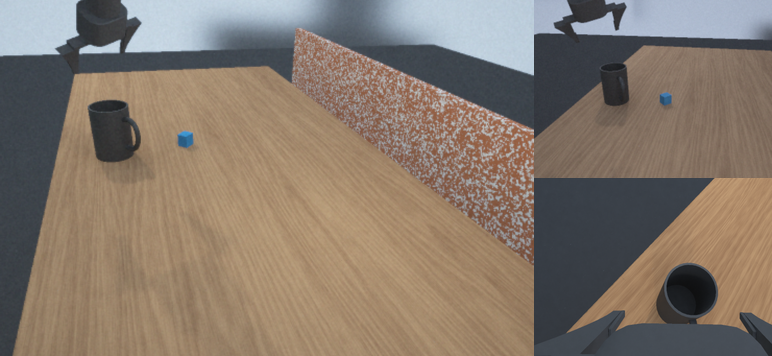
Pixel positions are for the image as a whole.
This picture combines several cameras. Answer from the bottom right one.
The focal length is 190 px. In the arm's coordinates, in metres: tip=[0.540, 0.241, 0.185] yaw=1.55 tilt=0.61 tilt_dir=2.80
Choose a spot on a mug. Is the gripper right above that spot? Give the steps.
Mug: at (686, 294)
Spot straight below the gripper: (656, 333)
Gap right in the image ≈ 0.051 m
Gap up in the image ≈ 0.065 m
Image right, in the arm's axes = (cos(yaw), sin(yaw)) = (cos(1.55), sin(1.55)) = (0.021, 1.000)
Image up, in the arm's axes = (-sin(yaw), cos(yaw)) = (-1.000, 0.021)
Move = gap right · image right + gap up · image up = 0.051 · (0.021, 1.000) + 0.065 · (-1.000, 0.021) = (-0.064, 0.052) m
New position = tip + move = (0.540, 0.241) + (-0.064, 0.052) = (0.476, 0.293) m
Length of the move = √((-0.064)² + 0.052²) = 0.082 m
Lined up (within 0.02 m)? 0.082 ≥ 0.02, so no
